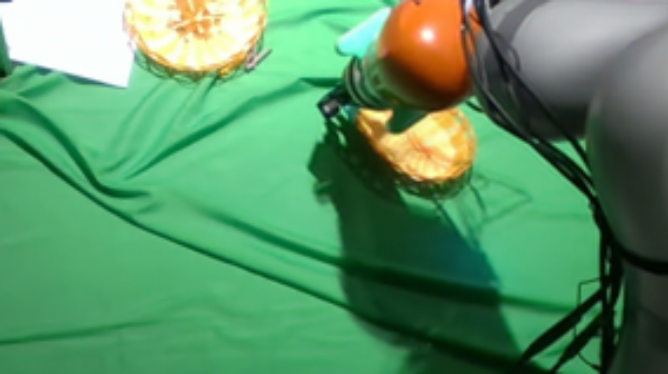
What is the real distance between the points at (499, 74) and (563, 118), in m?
0.073
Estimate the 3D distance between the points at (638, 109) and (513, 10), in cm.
25.4
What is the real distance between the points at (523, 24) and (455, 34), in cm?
14.7
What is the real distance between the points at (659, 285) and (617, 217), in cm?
7.7
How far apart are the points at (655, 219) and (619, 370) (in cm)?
19.7
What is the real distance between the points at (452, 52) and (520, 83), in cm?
16.0
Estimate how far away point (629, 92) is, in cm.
77.6
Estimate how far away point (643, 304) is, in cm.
89.8
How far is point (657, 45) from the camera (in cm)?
79.0
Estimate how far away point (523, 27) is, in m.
0.954
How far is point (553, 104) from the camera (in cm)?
93.4
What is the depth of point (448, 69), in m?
1.091
